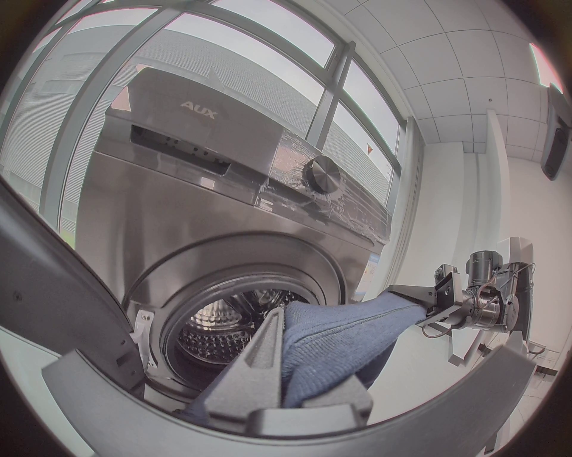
Along the viewing direction, how far away is the point at (x=251, y=117)?
Answer: Approx. 0.167 meters
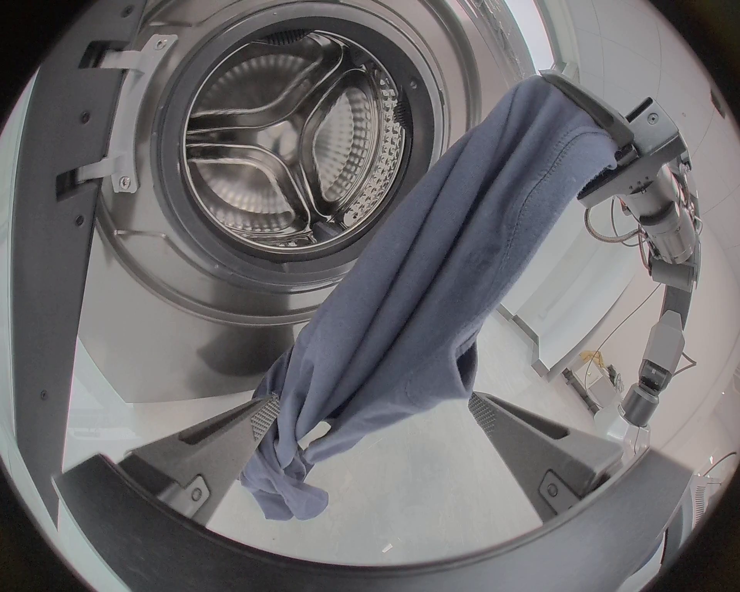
Along the viewing direction, how far away is the point at (x=204, y=363)?
Answer: Approx. 0.248 meters
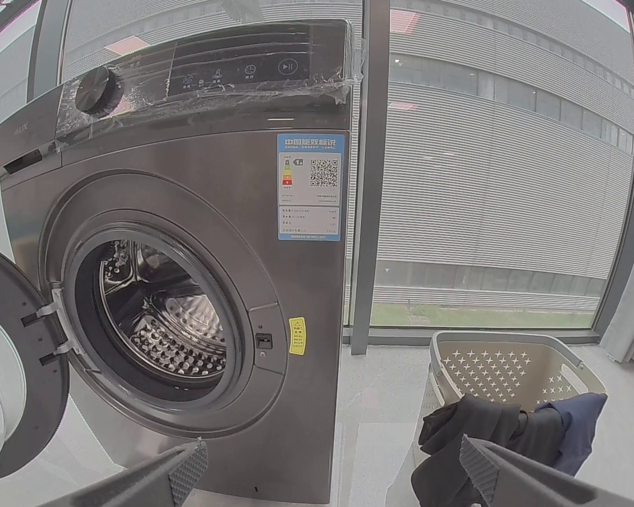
Along the viewing direction, how far away is the point at (x=100, y=314)?
Answer: Approx. 0.427 meters
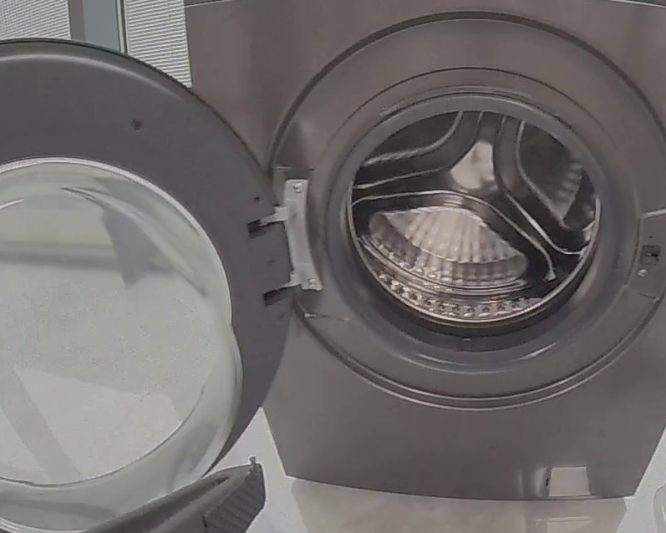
Along the viewing direction, how far away is the point at (x=328, y=316)?
Answer: Approx. 0.536 meters
